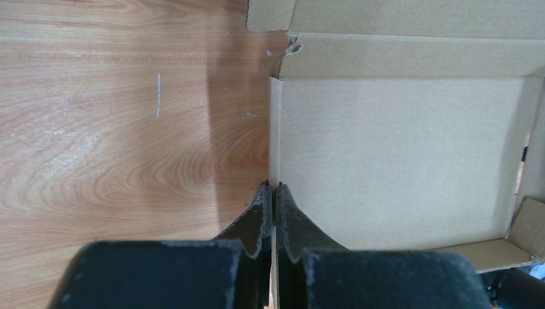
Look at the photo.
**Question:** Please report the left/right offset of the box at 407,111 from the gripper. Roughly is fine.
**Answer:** 86 millimeters right.

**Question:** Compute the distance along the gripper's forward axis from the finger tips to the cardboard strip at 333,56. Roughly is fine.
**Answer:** 61 millimeters.

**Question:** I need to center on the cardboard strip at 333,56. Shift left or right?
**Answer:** Right.

